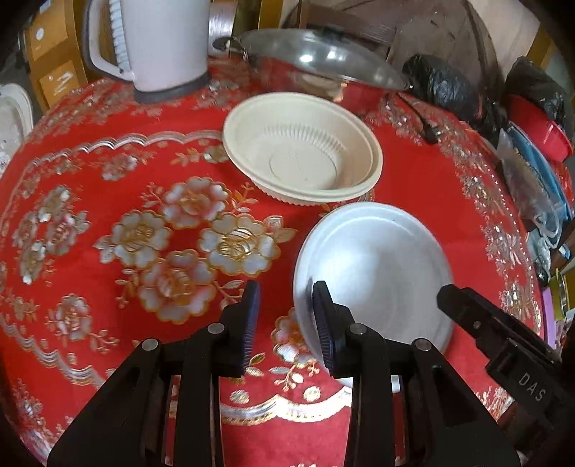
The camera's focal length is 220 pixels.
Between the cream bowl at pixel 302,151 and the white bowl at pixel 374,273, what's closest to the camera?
The white bowl.

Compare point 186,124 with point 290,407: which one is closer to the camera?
Point 290,407.

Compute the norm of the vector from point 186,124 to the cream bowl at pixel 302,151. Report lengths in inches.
6 inches.

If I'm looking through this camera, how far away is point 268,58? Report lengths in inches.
8 inches.

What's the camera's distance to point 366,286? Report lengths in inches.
6 inches.

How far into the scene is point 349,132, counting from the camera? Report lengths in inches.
8 inches.

